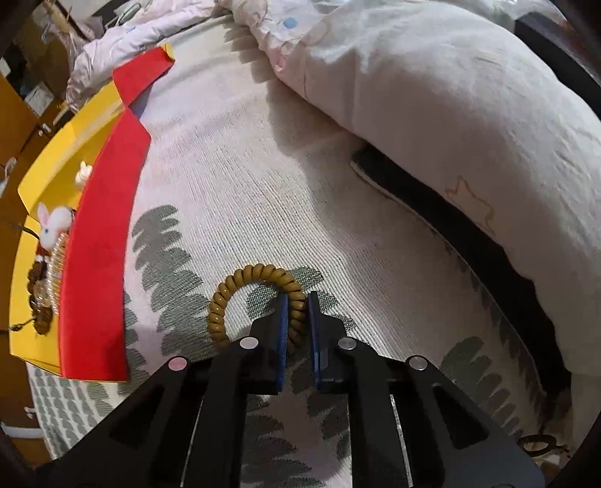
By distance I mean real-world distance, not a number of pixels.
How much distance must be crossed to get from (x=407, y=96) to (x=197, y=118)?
204 mm

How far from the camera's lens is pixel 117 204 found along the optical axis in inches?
5.86

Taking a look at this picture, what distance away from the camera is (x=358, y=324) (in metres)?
0.117

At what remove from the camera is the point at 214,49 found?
260 mm

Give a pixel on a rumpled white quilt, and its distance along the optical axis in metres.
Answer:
(431, 112), 0.078 metres

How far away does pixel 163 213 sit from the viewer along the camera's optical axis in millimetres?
160

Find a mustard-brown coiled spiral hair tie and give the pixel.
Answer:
[240, 285]

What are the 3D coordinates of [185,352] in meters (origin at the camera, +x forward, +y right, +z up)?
(0.116, -0.066, -0.066)

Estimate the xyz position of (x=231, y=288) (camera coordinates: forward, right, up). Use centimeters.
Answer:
(12.5, -3.7, -2.6)

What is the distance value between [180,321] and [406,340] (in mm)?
133

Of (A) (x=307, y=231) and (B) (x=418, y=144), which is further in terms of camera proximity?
(A) (x=307, y=231)

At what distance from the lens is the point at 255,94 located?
0.628ft

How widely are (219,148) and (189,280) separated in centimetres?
11.3

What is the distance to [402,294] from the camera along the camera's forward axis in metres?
0.122

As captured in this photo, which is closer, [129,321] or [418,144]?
[418,144]

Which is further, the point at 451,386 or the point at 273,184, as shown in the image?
the point at 273,184

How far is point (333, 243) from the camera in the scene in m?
0.138

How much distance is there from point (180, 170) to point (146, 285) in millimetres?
101

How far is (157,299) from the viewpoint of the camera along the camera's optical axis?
0.429 feet
